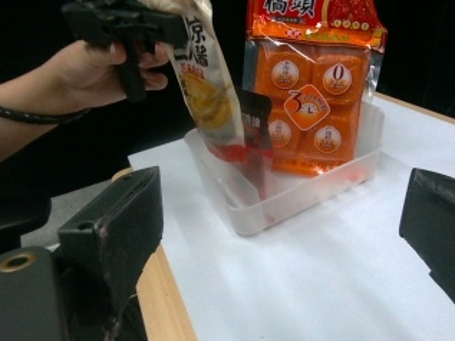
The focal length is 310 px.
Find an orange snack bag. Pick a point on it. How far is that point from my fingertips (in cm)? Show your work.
Where the fingertips would meet: at (275, 189), depth ≈ 11.2 cm
Orange snack bag: at (315, 39), depth ≈ 40.5 cm
Ahead = object depth - fingertip depth = 40.5 - 11.2 = 29.3 cm
Right of the fingertips ≈ 7.5 cm
Down from the fingertips ≈ -17.9 cm
Total distance = sqrt(ahead^2 + right^2 + down^2) = sqrt(29.3^2 + 7.5^2 + (-17.9)^2) = 35.1 cm
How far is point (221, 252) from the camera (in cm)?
35.6
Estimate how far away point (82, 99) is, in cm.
36.4
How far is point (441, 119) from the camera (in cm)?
54.4
